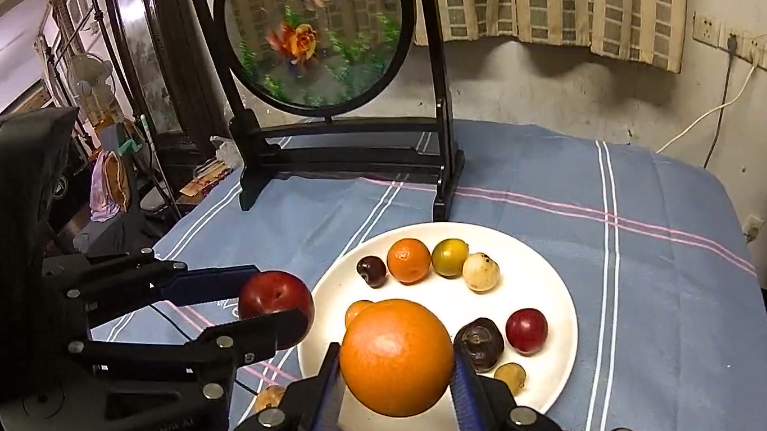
To make the apple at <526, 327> bump the large orange at <395, 347> by a sideways shove, should the shove go rightward or leftward, as the camera sees it?

leftward

Would the large orange at <395, 347> take up less of the picture if it were relocated to the apple's position?

yes

Which vertical line of a 3x3 composition grid lies farther from the apple: left or right?

left

